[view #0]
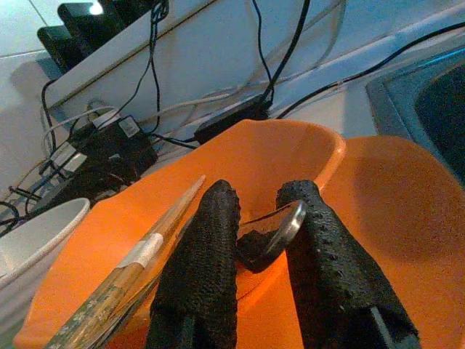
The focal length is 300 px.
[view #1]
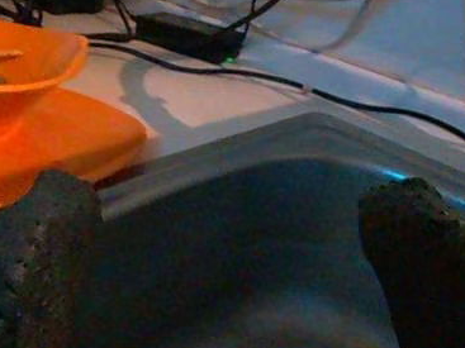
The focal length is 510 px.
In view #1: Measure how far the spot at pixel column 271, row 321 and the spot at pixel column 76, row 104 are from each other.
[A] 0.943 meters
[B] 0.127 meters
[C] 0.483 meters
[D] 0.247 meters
[D]
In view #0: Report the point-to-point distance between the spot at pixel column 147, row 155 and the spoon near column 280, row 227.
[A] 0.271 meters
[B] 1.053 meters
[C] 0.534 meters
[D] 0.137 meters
[C]
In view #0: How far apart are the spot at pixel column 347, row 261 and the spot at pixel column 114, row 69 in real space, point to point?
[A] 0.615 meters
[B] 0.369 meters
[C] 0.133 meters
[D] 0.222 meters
[A]
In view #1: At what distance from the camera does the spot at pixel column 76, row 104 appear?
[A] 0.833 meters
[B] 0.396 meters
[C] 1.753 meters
[B]
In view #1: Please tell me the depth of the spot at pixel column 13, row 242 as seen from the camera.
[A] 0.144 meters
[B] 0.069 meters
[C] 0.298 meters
[B]
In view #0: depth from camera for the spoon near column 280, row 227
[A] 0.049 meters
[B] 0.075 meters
[B]
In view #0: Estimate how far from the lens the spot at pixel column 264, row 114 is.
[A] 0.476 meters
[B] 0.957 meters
[A]
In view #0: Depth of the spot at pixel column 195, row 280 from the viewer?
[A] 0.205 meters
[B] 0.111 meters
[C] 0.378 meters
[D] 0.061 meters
[D]
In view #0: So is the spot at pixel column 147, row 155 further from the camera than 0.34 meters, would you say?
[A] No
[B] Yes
[B]
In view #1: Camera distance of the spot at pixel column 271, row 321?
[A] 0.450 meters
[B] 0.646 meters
[A]
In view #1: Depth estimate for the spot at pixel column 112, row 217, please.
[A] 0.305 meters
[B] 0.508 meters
[A]
